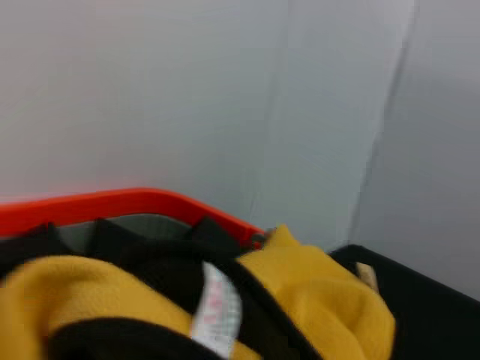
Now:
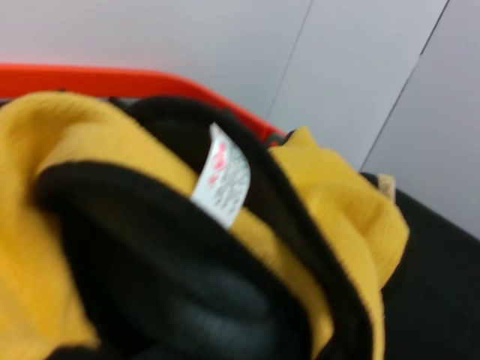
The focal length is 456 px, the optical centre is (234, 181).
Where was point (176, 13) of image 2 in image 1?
[154, 134]
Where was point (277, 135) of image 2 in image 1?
[259, 234]
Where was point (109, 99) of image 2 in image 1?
[98, 220]
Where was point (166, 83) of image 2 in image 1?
[150, 197]
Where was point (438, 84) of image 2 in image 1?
[404, 157]
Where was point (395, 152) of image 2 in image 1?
[376, 224]
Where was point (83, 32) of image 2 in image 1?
[70, 165]
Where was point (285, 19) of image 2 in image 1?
[253, 123]
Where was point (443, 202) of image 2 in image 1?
[431, 267]
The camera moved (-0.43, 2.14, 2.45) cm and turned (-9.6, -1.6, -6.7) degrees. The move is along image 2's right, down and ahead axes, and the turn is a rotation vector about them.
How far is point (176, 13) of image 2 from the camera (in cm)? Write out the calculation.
In image 1: (154, 134)
Lens distortion: small
With the camera's turn undone = (154, 134) rotated by (9.6, 1.6, 6.7) degrees = (175, 47)
Parallax in y = 47 − 13 = 34 px
Pixels from centre = 47 − 181 = -134 px
Depth = (focal length × move down − pixels from centre × move ahead) ÷ parallax = (456 × 2.14 − (-134) × 2.45) ÷ 34 = (975.84 − (-328.3)) ÷ 34 = 1304.14 ÷ 34 = 38.4 cm
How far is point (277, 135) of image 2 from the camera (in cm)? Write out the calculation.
In image 1: (259, 234)
Lens distortion: small
With the camera's turn undone = (259, 234) rotated by (9.6, 1.6, 6.7) degrees = (270, 161)
Parallax in y = 161 − 135 = 26 px
Pixels from centre = 161 − 181 = -20 px
Depth = (focal length × move down − pixels from centre × move ahead) ÷ parallax = (456 × 2.14 − (-20) × 2.45) ÷ 26 = (975.84 − (-49)) ÷ 26 = 1024.84 ÷ 26 = 39.4 cm
